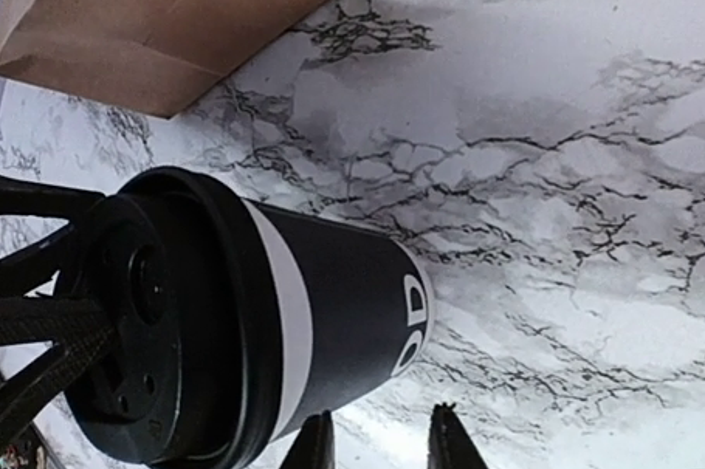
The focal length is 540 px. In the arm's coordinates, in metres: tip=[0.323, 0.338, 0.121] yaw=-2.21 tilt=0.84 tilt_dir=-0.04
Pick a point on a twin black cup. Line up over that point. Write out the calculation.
Twin black cup: at (261, 316)
Spot straight below the gripper: (534, 354)
Error right in the picture ≈ -0.027 m
Error up in the picture ≈ 0.023 m
Picture right, in the arm's axes = (cos(yaw), sin(yaw)) = (cos(-2.21), sin(-2.21)) = (-0.597, -0.803)
Picture up, in the arm's axes = (-sin(yaw), cos(yaw)) = (0.803, -0.597)
Move = error right × picture right + error up × picture up = -0.027 × (-0.597, -0.803) + 0.023 × (0.803, -0.597) = (0.035, 0.008) m
Target = tip + move = (0.323, 0.338) + (0.035, 0.008) = (0.358, 0.346) m
Length of the move = √(0.035² + 0.008²) = 0.036 m
Lined up already (within 0.02 m)? 0.036 ≥ 0.02, so no
